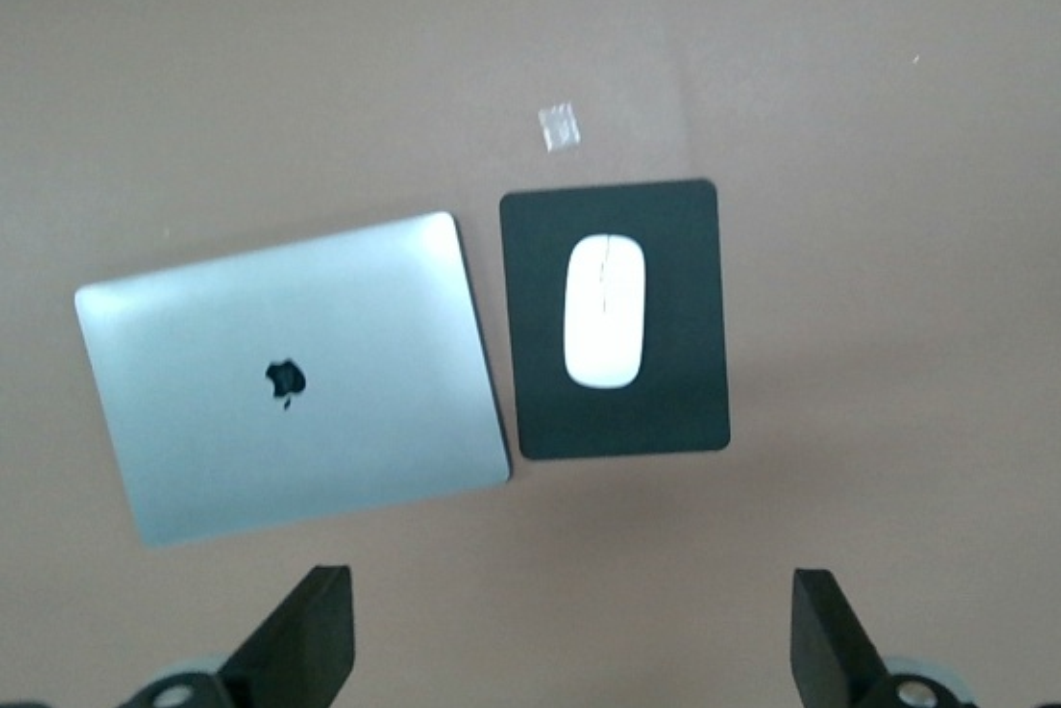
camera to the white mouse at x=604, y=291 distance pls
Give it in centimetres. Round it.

54 cm

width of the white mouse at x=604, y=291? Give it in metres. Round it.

0.06 m

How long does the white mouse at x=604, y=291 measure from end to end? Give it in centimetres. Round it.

11 cm

